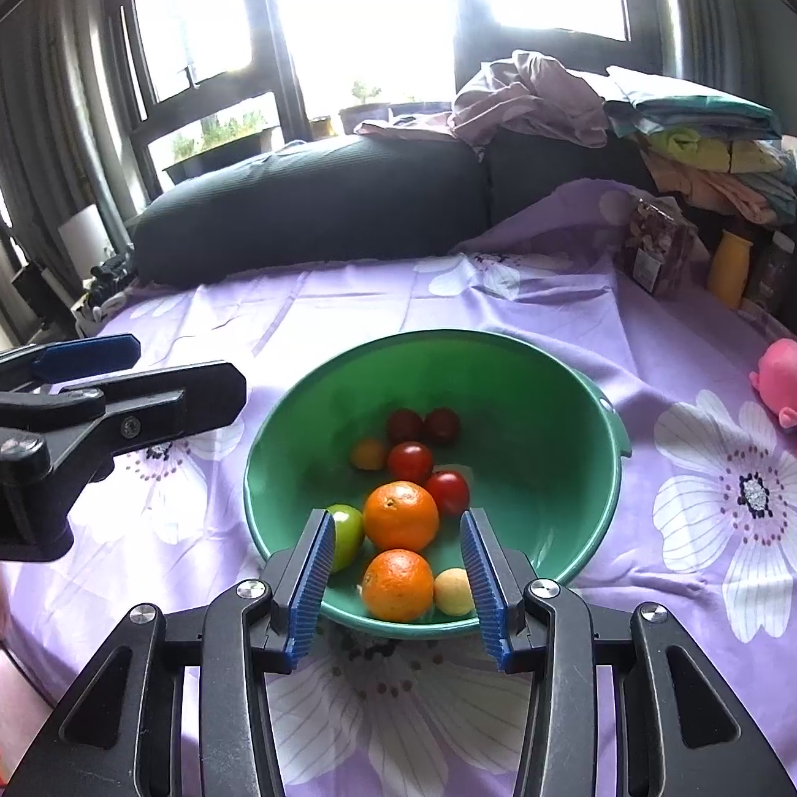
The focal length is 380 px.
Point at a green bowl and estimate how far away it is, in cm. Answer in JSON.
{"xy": [544, 444], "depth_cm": 23.9}
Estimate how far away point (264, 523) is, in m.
0.18
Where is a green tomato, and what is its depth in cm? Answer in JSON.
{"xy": [349, 535], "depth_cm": 21.6}
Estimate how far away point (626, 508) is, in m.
0.23
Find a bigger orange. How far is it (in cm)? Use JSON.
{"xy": [401, 515], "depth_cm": 20.8}
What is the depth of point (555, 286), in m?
0.40
